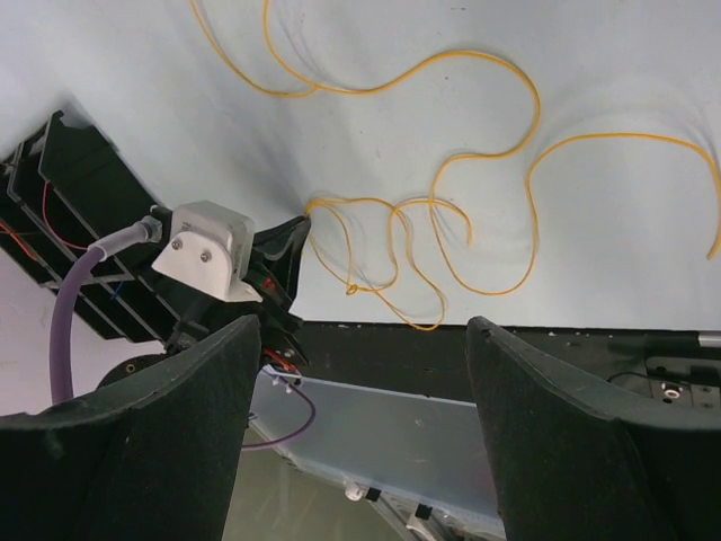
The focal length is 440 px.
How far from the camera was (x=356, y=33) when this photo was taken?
0.269 m

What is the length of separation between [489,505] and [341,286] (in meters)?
0.473

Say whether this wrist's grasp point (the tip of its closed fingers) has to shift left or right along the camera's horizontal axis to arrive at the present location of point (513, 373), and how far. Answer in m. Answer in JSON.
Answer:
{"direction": "right", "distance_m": 0.036}

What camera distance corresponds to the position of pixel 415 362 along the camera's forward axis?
1.627ft

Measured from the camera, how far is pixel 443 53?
0.830 feet

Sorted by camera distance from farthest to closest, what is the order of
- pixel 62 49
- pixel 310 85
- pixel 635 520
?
pixel 62 49
pixel 310 85
pixel 635 520

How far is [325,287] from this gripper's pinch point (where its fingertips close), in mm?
336

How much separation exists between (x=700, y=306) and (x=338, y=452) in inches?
28.36

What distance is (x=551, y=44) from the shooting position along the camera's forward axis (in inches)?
8.85

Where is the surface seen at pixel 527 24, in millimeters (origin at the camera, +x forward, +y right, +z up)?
(224, 83, 128)

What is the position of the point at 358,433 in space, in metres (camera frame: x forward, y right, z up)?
(0.738, -0.011, -0.269)

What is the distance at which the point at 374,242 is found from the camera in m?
0.395

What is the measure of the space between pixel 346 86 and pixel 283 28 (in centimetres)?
5.5

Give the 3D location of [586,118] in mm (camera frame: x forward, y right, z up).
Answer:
(242, 123, 85)

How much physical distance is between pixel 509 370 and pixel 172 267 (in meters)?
0.230

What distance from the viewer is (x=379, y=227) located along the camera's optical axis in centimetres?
37.7

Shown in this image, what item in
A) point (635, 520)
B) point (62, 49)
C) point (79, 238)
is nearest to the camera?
point (635, 520)

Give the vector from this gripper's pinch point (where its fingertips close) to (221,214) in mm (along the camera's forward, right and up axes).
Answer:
(124, -88, 53)

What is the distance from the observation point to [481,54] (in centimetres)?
24.4

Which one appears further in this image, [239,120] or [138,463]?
[239,120]

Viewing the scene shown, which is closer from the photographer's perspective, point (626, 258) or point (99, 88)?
point (626, 258)

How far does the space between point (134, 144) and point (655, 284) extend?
1.610 feet

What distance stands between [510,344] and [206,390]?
0.075m

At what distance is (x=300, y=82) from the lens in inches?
12.31

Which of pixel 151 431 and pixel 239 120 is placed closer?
pixel 151 431

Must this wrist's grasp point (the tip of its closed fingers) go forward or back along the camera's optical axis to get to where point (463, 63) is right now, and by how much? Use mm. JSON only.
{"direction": "forward", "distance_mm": 103}

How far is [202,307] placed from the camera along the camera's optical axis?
1.054ft
